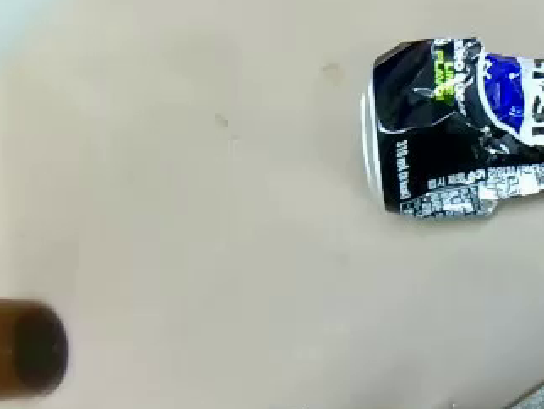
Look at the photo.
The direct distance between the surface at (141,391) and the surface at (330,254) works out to 122 mm.
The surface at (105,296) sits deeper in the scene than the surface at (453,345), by 81 mm.
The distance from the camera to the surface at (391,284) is 249 mm.
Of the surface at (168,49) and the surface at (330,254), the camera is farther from the surface at (168,49).
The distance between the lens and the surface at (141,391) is 296 mm.
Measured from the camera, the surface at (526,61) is 195 mm away.
